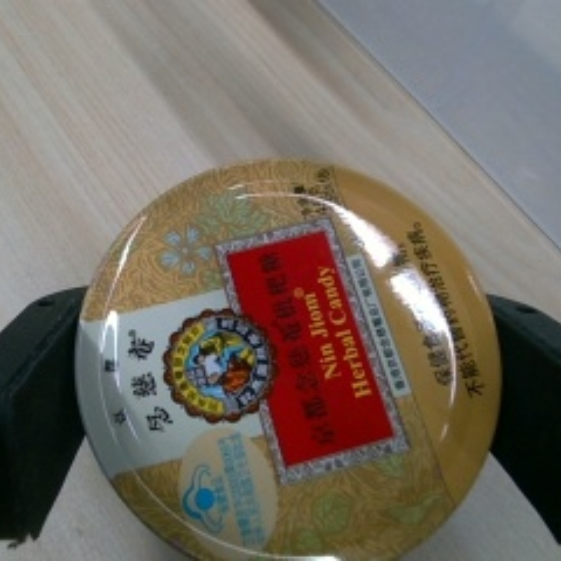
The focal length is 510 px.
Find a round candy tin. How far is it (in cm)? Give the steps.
Location: (291, 379)
Edges: (78, 358), (496, 358)
Size in pixels = 496 − 78 = 418 px
Real size ≈ 6.0 cm
Depth = focal length × real size / size in pixels = 510 × 6.0 / 418 = 7.3 cm
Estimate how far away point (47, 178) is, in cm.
14.7
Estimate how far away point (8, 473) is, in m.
0.06
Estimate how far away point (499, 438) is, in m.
0.08
